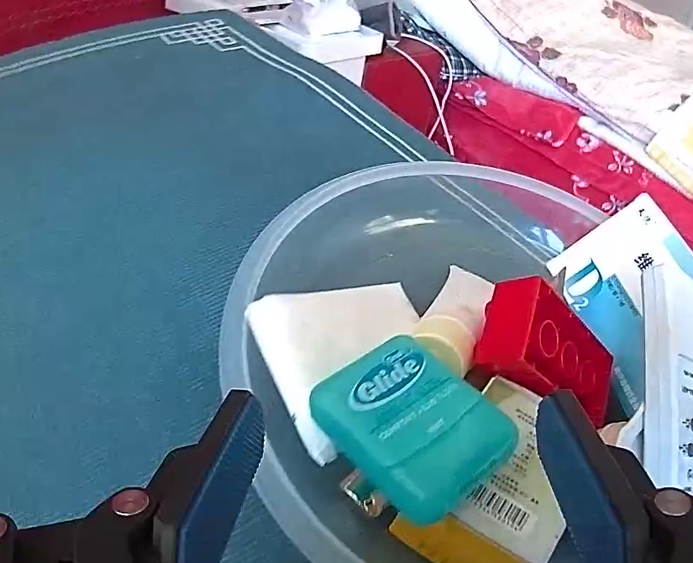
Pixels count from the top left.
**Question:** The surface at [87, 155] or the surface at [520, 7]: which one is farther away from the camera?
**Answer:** The surface at [520, 7] is further.

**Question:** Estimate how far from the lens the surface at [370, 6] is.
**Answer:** About 899 mm from the camera.

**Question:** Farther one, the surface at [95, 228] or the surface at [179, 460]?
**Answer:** The surface at [95, 228] is the more distant one.

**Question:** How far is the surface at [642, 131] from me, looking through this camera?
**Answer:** 1065 mm or so.

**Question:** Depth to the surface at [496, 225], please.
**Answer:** Around 261 mm.

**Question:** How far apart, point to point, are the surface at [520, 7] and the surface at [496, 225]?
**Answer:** Approximately 1288 mm.

